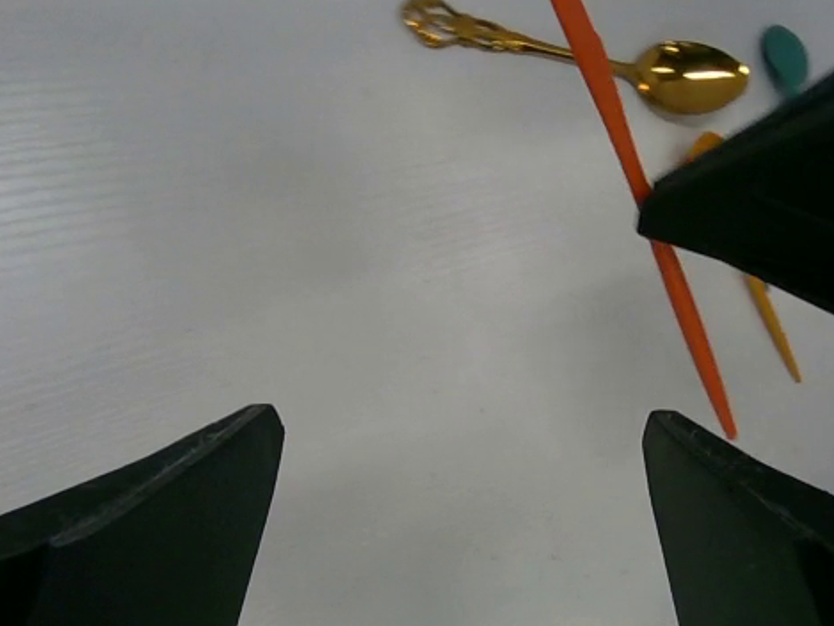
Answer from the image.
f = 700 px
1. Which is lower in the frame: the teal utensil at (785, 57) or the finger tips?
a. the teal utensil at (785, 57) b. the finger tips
b. the finger tips
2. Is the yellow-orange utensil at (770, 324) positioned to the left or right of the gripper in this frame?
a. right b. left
a. right
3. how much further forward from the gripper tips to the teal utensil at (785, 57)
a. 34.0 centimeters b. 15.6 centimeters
a. 34.0 centimeters
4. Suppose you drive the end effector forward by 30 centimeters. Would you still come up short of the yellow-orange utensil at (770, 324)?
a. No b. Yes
a. No
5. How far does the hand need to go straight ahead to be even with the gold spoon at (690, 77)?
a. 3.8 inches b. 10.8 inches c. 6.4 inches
b. 10.8 inches
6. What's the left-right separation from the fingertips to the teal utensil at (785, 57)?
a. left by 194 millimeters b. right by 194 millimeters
b. right by 194 millimeters
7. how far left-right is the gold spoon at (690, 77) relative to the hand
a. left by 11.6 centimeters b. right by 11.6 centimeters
b. right by 11.6 centimeters
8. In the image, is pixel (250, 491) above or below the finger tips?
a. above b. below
b. below
